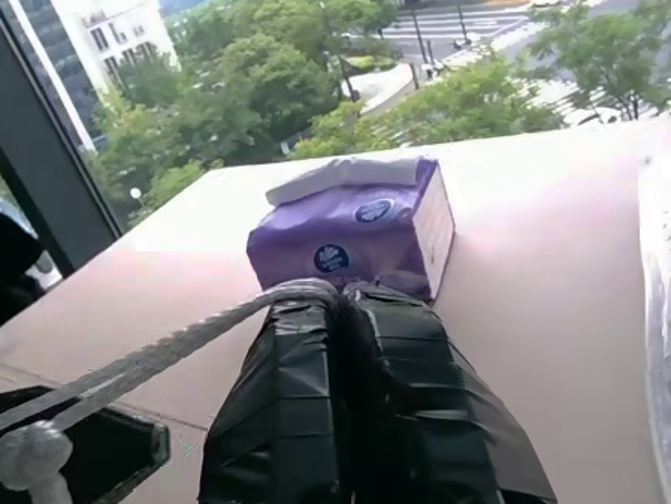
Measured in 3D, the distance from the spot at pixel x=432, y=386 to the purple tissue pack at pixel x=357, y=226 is 290 millimetres.
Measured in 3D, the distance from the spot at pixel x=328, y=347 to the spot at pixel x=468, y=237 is 365 millimetres.
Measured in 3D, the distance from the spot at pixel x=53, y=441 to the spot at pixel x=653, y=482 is 227 millimetres.
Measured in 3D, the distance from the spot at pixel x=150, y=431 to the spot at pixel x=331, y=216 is 275 millimetres.
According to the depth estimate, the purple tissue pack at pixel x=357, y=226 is 354 millimetres from the camera.
